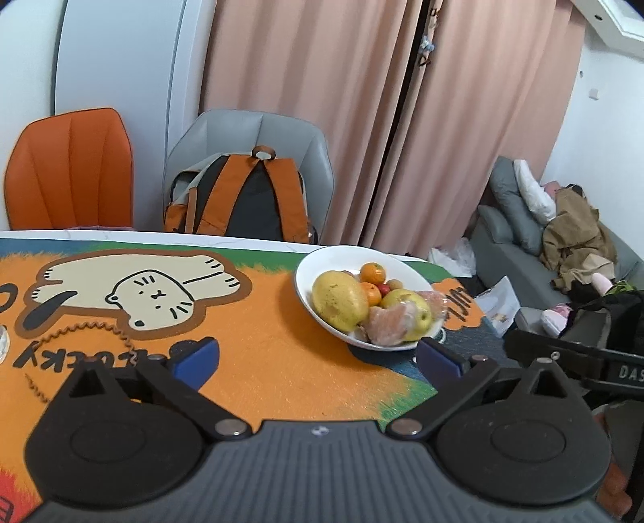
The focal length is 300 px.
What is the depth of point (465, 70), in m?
1.240
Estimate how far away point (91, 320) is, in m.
0.276
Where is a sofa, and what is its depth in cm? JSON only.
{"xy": [520, 250], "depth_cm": 167.2}
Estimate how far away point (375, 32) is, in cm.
111.6
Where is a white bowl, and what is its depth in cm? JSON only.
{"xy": [305, 265], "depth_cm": 40.0}
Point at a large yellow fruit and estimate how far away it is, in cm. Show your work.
Pixel: (338, 299)
Edges: (317, 277), (362, 322)
Apparent size = sqrt((362 - 317)^2 + (322 - 277)^2) = 64 px
Real size: about 7.4 cm
Distance = focal length * real size / apparent size = 300 * 7.4 / 64 = 34.7 cm
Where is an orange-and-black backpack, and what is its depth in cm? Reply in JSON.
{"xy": [242, 197], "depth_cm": 67.8}
